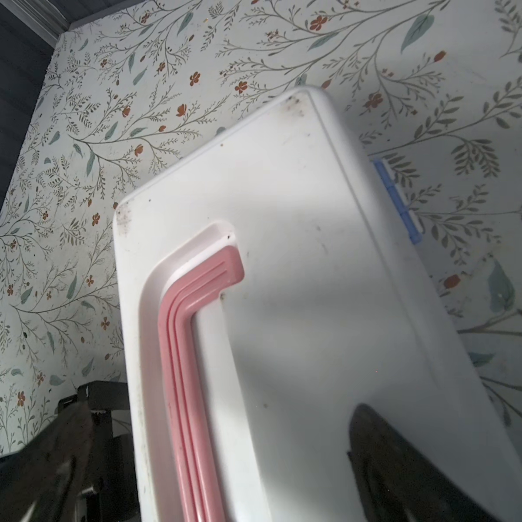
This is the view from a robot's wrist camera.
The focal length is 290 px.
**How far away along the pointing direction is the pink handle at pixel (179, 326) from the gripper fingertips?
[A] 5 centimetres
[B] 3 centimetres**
[A]

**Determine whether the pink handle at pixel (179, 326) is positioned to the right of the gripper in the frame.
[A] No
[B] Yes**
[A]

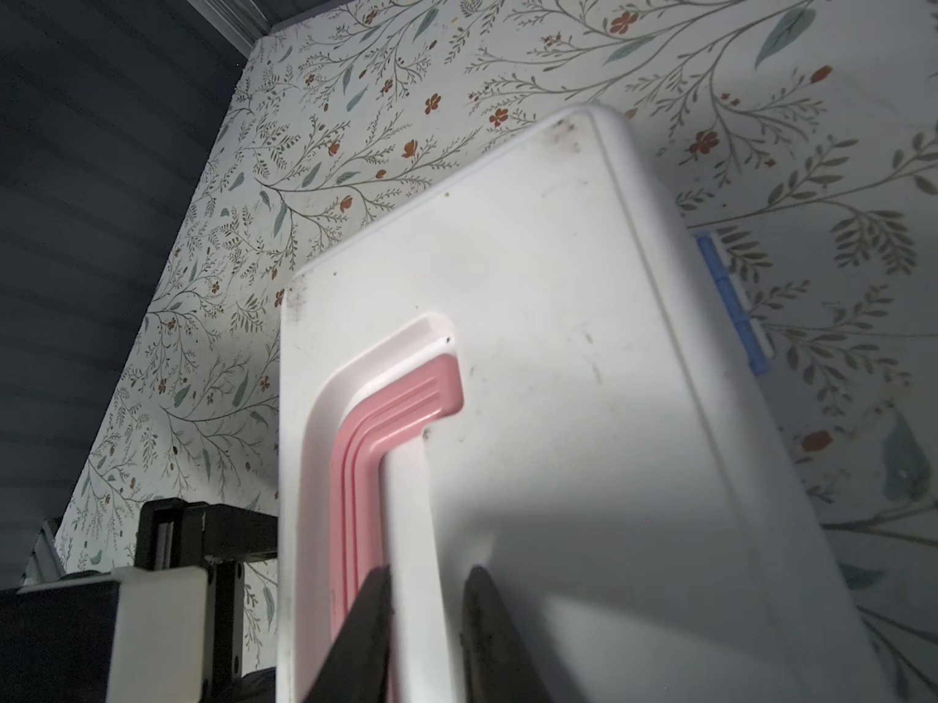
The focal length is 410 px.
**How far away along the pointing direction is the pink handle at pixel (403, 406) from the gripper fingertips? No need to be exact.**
4 centimetres

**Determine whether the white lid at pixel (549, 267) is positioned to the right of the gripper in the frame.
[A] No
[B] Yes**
[B]

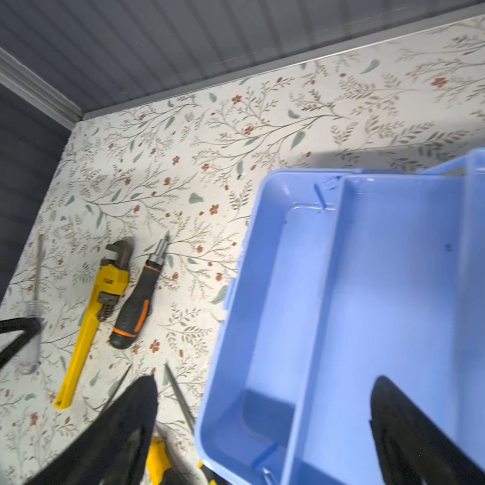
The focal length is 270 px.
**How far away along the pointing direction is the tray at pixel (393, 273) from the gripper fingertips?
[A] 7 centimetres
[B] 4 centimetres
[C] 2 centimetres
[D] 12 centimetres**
[D]

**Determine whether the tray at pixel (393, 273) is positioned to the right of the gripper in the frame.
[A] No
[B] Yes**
[B]

